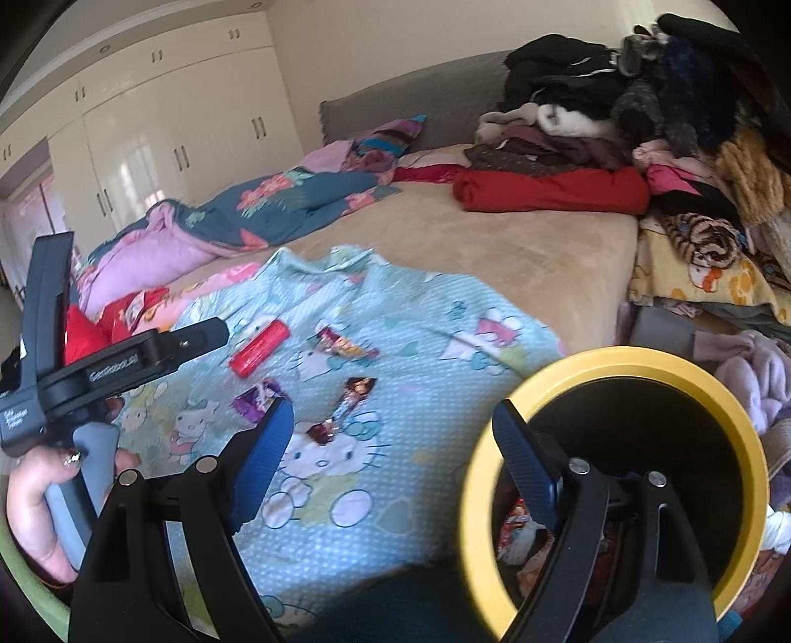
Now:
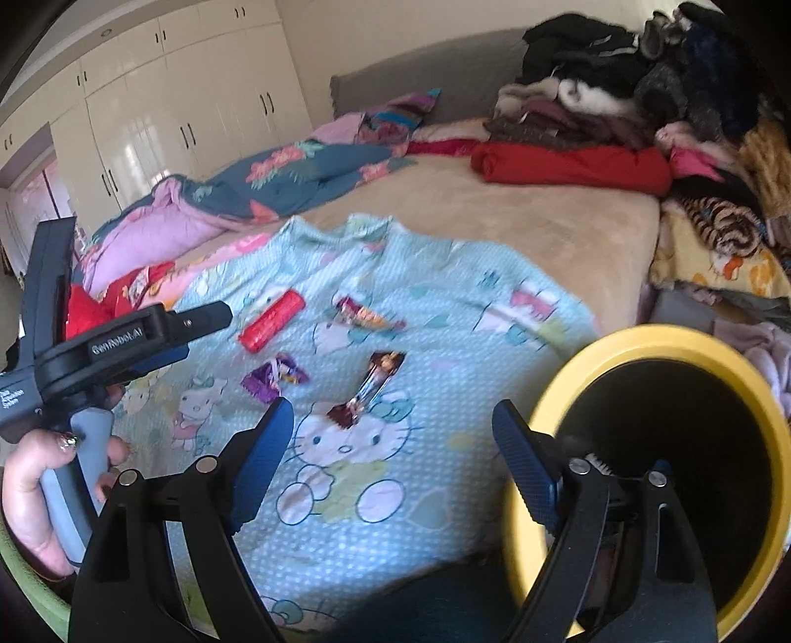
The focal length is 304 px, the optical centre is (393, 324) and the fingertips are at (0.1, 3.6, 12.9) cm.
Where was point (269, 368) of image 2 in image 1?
[256, 391]
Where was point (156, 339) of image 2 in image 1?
[152, 367]
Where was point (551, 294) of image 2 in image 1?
[515, 321]
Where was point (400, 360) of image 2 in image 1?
[372, 385]
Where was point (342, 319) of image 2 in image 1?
[322, 347]
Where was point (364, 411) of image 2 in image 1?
[338, 430]
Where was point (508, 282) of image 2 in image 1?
[475, 311]
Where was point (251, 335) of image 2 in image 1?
[241, 361]
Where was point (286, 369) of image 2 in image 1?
[272, 393]
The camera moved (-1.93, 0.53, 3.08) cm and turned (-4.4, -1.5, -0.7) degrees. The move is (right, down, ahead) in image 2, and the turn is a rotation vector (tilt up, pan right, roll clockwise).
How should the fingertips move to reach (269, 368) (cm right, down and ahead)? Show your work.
Same point in image 1: (256, 391)
Lens distortion: small
Corrected for the turn = (256, 391) rotated by (4.4, 1.5, 0.7) degrees = (267, 365)
Parallax in y = 365 - 368 = -3 px, too small to triangulate
Estimated depth ≈ 25.9 cm
Right of the camera ≈ -11.3 cm
Down from the camera ≈ 4.0 cm
From the fingertips = (right, down, depth) - fingertips = (-11.3, 4.0, 25.9) - (0.1, 3.6, 12.9) = (-11.4, 0.4, 13.0) cm
Between the fingers? no
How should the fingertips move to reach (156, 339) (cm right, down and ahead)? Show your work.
Same point in image 1: (152, 367)
Lens distortion: too large to triangulate
Estimated depth ≈ 11.0 cm
Right of the camera ≈ -11.0 cm
Down from the camera ≈ 0.7 cm
From the fingertips = (right, down, depth) - fingertips = (-11.0, 0.7, 11.0) - (0.1, 3.6, 12.9) = (-11.1, -2.9, -1.9) cm
Between the fingers? no
